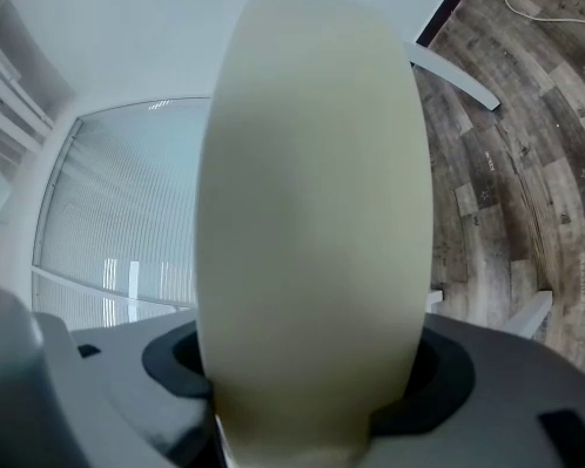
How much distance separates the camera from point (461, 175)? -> Roughly 588 mm
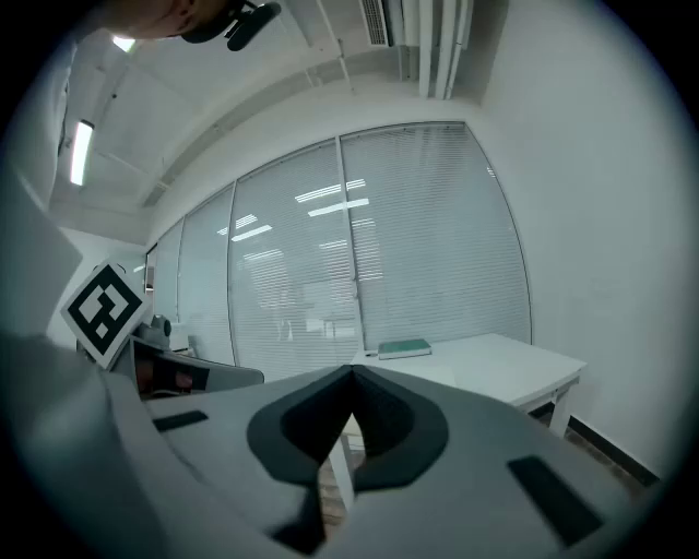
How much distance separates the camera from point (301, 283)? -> Roughly 1100 mm
